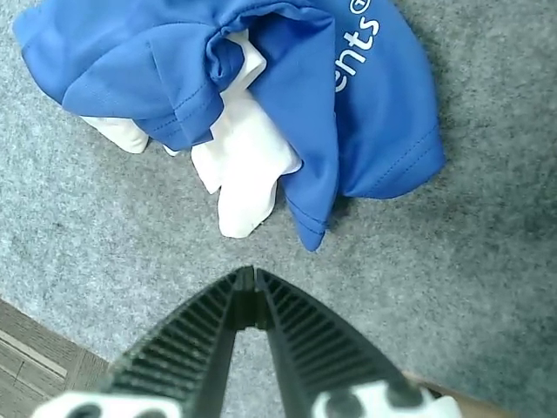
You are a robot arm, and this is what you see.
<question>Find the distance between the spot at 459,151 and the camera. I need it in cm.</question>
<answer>23.2</answer>
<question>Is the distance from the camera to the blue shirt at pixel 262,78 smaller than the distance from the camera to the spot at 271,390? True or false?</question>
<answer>True.</answer>
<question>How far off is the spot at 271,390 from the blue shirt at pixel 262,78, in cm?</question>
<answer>19.6</answer>
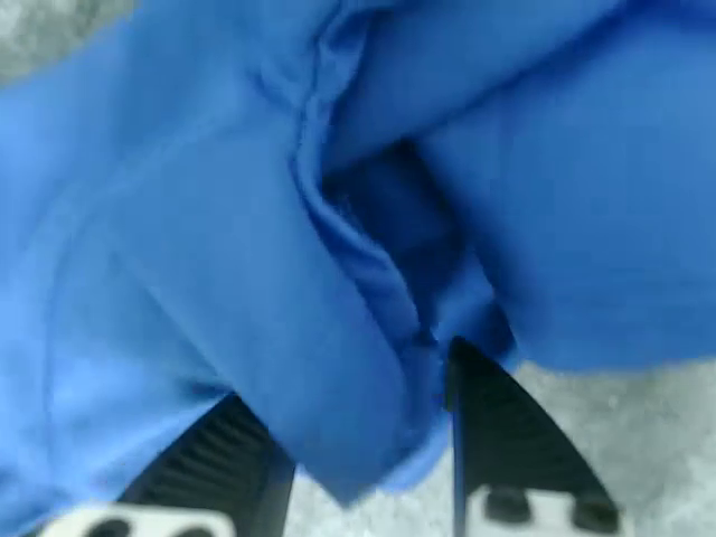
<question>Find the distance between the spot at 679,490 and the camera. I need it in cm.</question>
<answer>18.5</answer>
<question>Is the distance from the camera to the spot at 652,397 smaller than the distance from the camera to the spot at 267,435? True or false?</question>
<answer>False.</answer>
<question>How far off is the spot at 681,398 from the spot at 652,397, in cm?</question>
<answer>1.0</answer>
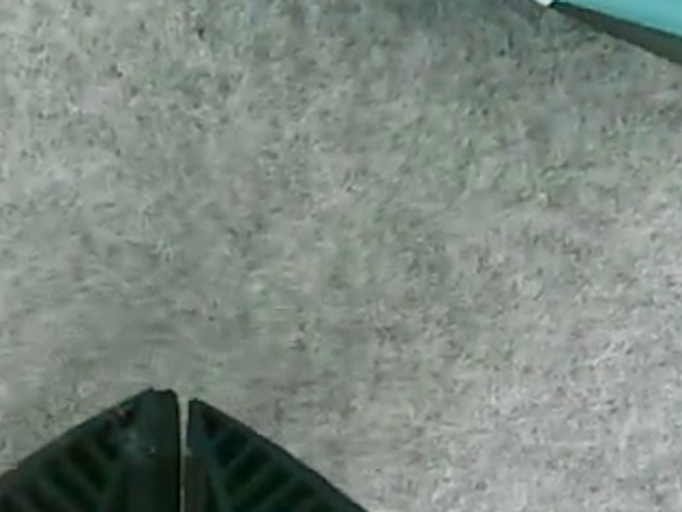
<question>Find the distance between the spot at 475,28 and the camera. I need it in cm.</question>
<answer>21.0</answer>
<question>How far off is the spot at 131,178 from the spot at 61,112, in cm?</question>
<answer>2.1</answer>
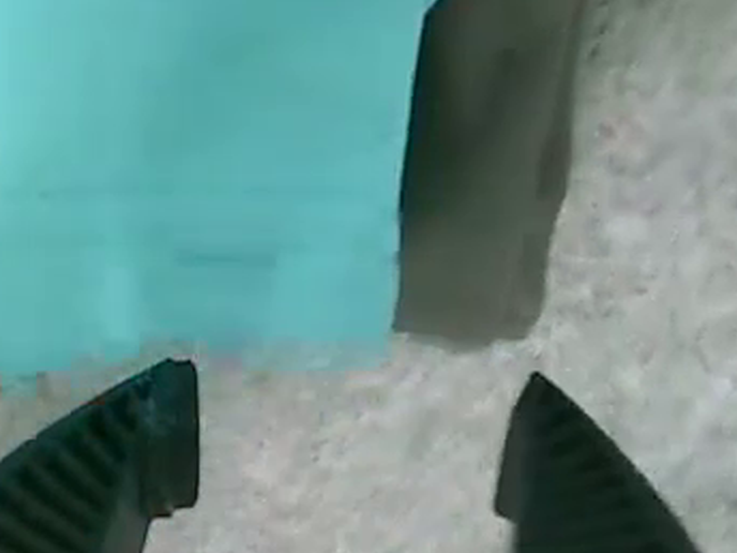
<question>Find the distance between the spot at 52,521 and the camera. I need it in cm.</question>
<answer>9.8</answer>
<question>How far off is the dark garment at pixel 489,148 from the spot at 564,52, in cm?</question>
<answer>1.8</answer>
